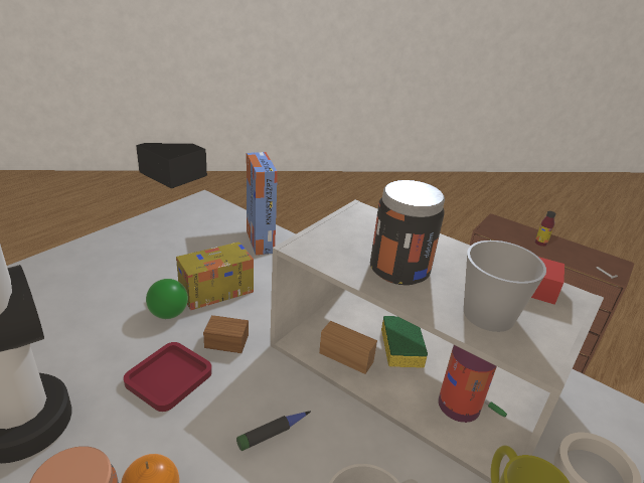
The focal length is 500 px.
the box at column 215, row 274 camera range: 84.8 centimeters.
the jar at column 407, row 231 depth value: 60.3 centimeters.
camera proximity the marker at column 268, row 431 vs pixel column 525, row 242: The marker at column 268, row 431.
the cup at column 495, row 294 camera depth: 55.0 centimeters.
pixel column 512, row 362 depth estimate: 54.4 centimeters.
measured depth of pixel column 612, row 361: 217.4 centimeters.
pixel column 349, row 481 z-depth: 52.5 centimeters.
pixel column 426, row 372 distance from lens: 76.3 centimeters.
